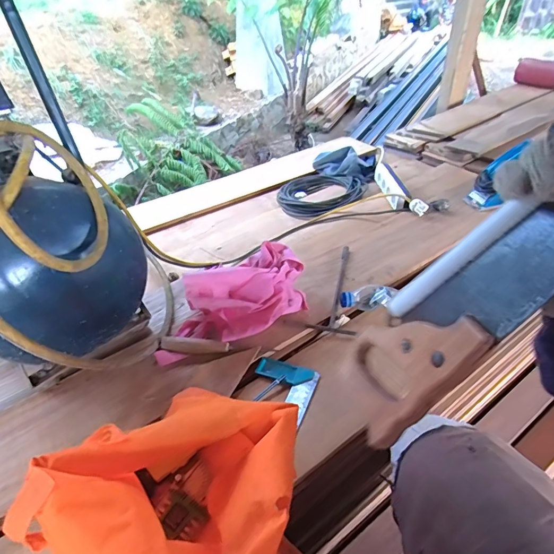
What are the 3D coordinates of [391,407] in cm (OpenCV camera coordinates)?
(9.8, 11.1, 33.9)

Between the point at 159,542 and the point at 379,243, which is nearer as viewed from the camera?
the point at 159,542

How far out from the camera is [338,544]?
708 millimetres

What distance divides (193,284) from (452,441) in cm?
47.8

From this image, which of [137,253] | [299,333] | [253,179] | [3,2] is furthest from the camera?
[253,179]

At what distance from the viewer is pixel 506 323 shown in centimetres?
28.2

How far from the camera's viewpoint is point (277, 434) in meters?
0.425

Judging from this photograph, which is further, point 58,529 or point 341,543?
point 341,543

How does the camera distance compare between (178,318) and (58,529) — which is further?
(178,318)

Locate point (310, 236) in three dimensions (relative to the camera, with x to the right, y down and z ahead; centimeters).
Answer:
(9.6, -11.6, 113.7)

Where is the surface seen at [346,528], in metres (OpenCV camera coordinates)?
(0.123, 0.448, 0.707)

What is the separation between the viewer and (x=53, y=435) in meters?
0.638

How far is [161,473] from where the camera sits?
56.6 centimetres

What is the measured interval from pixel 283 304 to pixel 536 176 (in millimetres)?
531

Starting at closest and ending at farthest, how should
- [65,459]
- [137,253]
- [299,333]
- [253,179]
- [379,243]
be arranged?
1. [65,459]
2. [137,253]
3. [299,333]
4. [379,243]
5. [253,179]

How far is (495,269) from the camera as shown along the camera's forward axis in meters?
0.300

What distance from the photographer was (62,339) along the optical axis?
62.1 cm

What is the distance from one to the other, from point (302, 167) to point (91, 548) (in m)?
1.595

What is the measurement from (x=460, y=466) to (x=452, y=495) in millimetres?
42

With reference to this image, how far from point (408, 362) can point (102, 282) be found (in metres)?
0.492

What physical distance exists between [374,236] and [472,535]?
28.12 inches

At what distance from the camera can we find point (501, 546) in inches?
16.75

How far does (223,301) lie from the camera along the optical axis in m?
0.729
